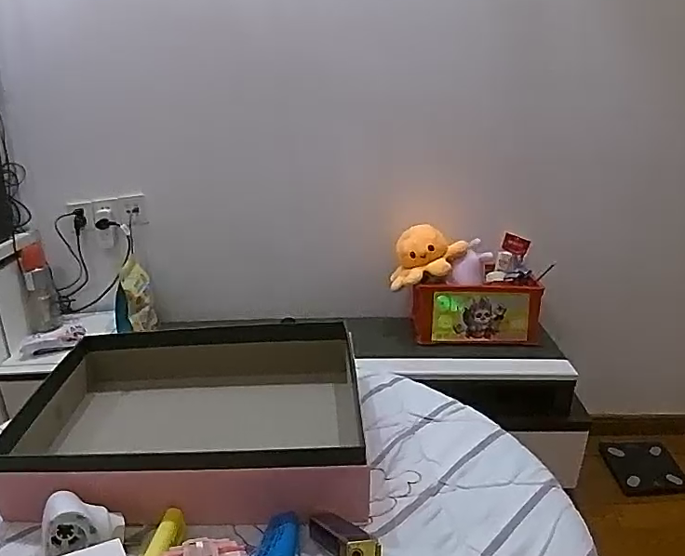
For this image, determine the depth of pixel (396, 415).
0.49 meters
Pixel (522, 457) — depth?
0.43 meters
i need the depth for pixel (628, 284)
1.59 meters
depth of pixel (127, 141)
1.49 meters
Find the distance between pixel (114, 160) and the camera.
1.51 meters
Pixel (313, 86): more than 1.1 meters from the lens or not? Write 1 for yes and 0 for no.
1
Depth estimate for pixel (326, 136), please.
1.50 meters
